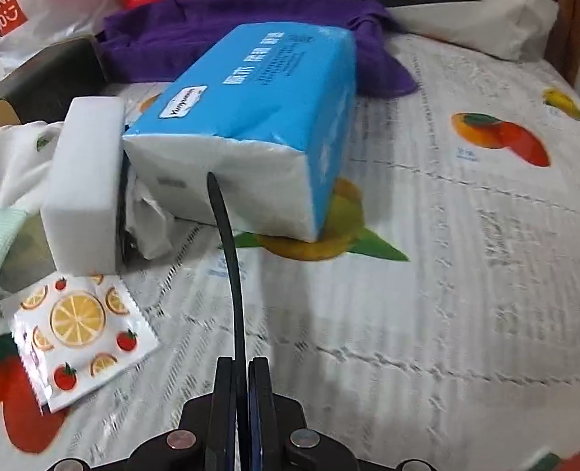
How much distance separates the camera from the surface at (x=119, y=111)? 15.7 cm
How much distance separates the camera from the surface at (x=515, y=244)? 16.9 cm
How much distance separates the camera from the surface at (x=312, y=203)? 15.3 cm
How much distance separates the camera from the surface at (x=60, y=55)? 25.1 cm
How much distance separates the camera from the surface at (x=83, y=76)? 28.0 cm
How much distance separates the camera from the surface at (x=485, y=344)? 13.4 cm
